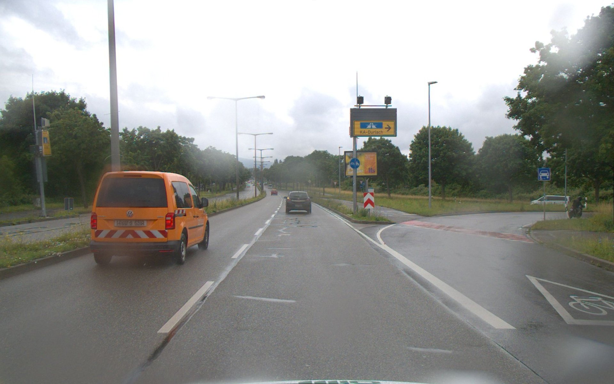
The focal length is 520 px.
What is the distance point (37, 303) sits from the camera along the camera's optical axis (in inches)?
270

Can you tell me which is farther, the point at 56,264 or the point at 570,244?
the point at 570,244

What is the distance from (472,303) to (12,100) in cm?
6106

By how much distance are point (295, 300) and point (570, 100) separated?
29.2 metres

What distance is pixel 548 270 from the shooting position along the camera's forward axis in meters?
10.5

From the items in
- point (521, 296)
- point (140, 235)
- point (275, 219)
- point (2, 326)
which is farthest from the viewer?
point (275, 219)

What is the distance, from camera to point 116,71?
53.0 feet

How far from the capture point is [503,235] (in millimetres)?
20831

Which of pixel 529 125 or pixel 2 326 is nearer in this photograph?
pixel 2 326

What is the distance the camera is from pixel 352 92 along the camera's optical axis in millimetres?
28634

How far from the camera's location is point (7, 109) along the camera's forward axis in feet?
187

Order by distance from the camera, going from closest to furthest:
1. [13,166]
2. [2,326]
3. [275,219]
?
[2,326], [275,219], [13,166]

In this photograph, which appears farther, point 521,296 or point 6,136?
point 6,136

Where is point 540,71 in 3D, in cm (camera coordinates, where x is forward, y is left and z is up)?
(2982, -1318, 645)

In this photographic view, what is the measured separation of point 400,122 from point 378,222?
22.3ft

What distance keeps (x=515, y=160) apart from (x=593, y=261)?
68296mm

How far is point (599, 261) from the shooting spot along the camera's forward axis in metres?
12.1

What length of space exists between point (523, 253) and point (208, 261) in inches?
322

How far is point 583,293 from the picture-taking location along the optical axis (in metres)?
8.18

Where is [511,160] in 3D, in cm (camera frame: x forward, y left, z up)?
(7623, -2941, 405)

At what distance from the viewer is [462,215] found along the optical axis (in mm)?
34856

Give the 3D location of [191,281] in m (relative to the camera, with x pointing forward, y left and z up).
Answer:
(8.57, 2.01, -1.47)

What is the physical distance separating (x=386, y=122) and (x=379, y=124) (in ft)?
1.36
